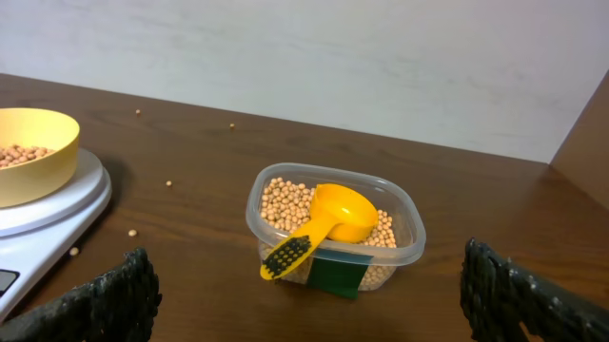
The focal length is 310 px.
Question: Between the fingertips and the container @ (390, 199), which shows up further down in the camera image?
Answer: the fingertips

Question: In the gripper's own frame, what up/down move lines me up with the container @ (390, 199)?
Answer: down by 9.3 centimeters

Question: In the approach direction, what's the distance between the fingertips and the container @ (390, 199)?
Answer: 21.3 centimeters

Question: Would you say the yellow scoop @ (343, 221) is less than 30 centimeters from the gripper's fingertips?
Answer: yes

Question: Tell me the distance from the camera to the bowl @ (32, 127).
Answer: 31.1 centimeters

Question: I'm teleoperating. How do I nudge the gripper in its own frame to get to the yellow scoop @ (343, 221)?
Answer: right by 3.5 centimeters; down by 8.0 centimeters; forward by 15.1 centimeters

